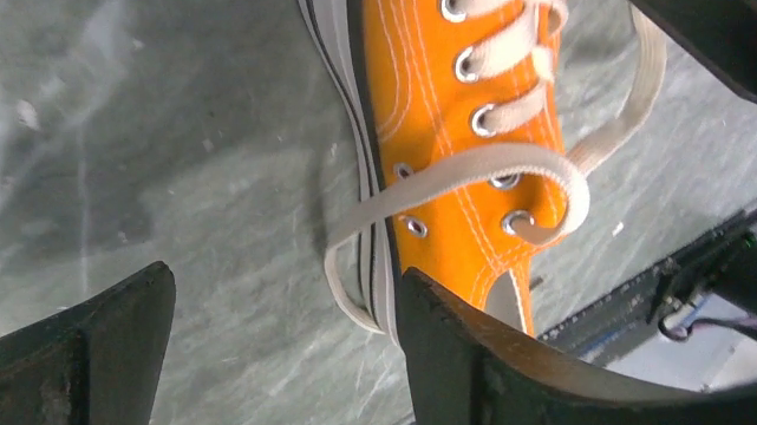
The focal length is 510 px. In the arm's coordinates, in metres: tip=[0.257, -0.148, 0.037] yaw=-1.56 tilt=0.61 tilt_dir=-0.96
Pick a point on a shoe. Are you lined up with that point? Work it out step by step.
Shoe: at (434, 7)
Going straight down, the gripper lands at: (238, 217)
Gap right in the picture ≈ 0.034 m
Gap up in the picture ≈ 0.072 m
Picture right, in the arm's axes = (cos(yaw), sin(yaw)) = (cos(-1.56), sin(-1.56)) = (0.011, -1.000)
Picture up, in the arm's axes = (-sin(yaw), cos(yaw)) = (1.000, 0.011)
Move = gap right × picture right + gap up × picture up = 0.034 × (0.011, -1.000) + 0.072 × (1.000, 0.011) = (0.072, -0.033) m
Target = tip + move = (0.257, -0.148) + (0.072, -0.033) = (0.329, -0.181) m
Distance to move = √(0.072² + (-0.033)²) = 0.079 m
Lined up (within 0.02 m)? 0.079 ≥ 0.02, so no
